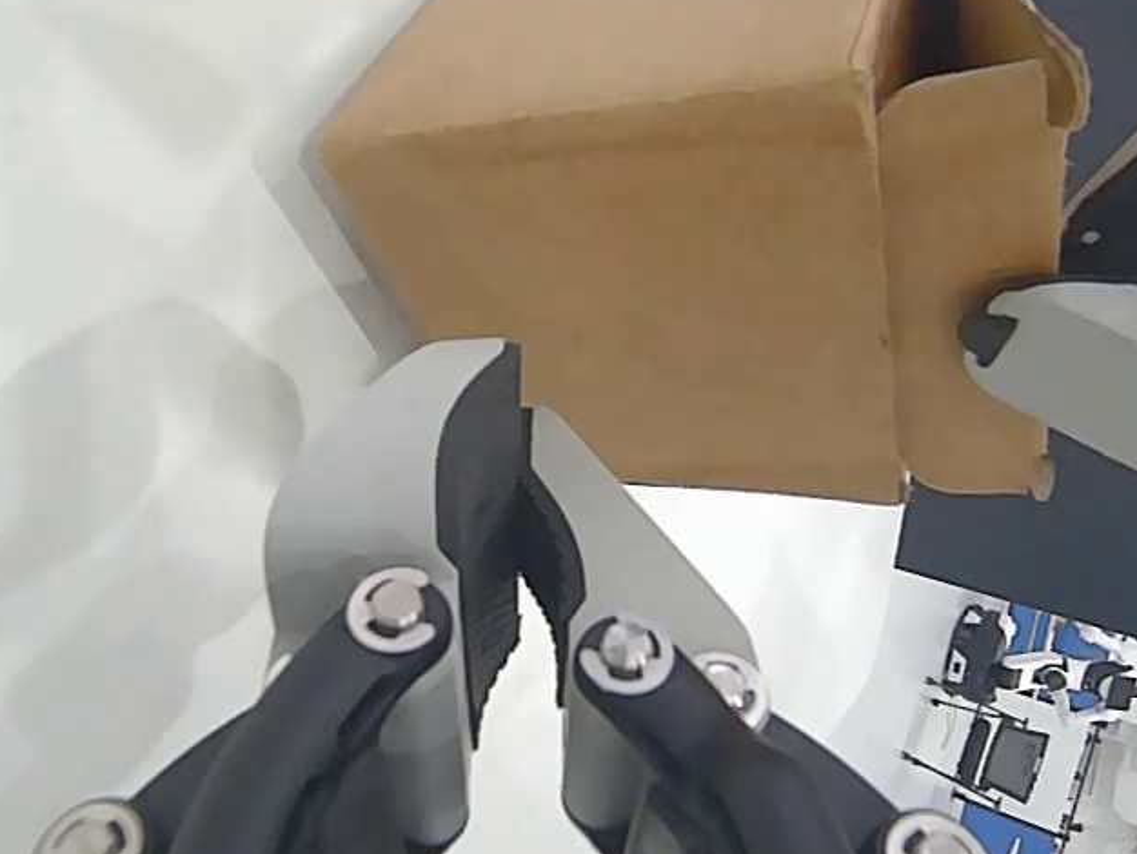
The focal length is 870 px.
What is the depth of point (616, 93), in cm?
11.3
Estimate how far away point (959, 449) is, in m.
0.133
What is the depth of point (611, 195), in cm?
12.1
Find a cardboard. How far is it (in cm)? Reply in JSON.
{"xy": [723, 142], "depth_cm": 10.9}
